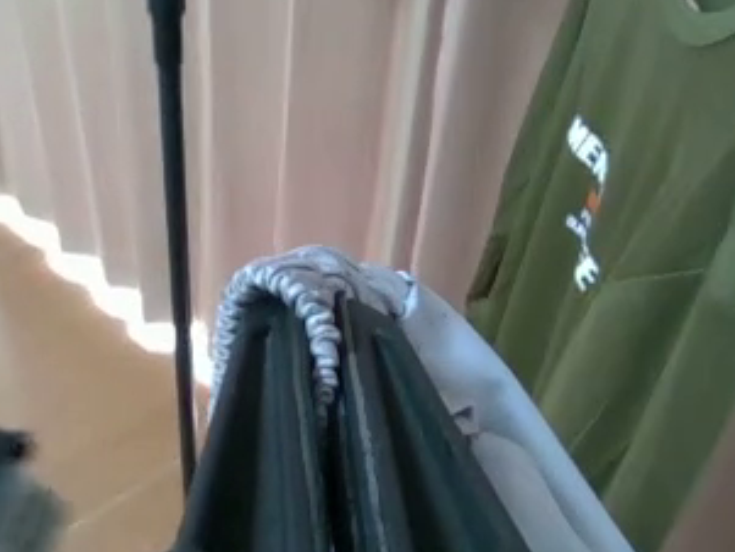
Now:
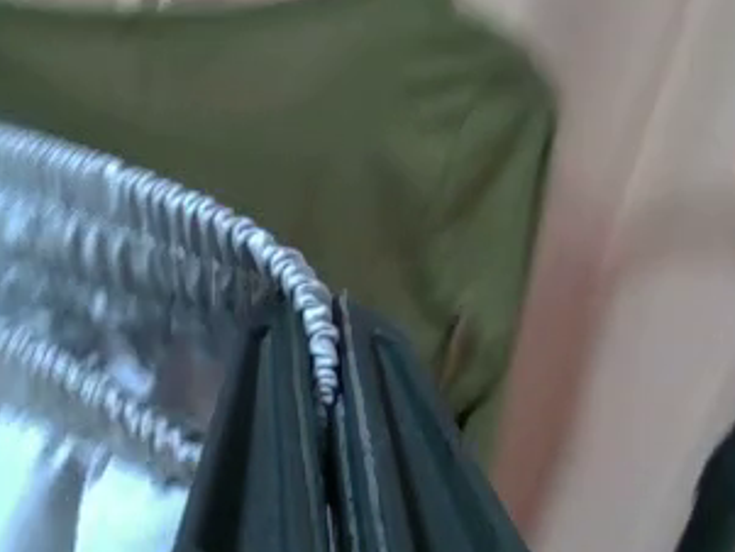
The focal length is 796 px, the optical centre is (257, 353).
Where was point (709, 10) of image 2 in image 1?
out of view
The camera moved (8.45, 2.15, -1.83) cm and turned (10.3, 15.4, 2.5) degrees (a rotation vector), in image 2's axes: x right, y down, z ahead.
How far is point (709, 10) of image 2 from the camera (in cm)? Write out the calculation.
In image 1: out of view, so can't triangulate
Estimated depth ≈ 49.9 cm
